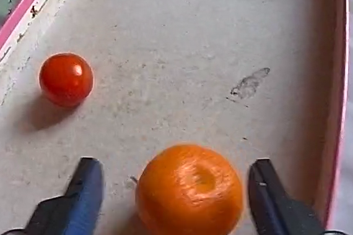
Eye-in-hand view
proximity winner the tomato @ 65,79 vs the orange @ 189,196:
The orange
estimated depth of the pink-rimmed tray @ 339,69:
6 inches
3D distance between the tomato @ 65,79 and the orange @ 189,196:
4 inches
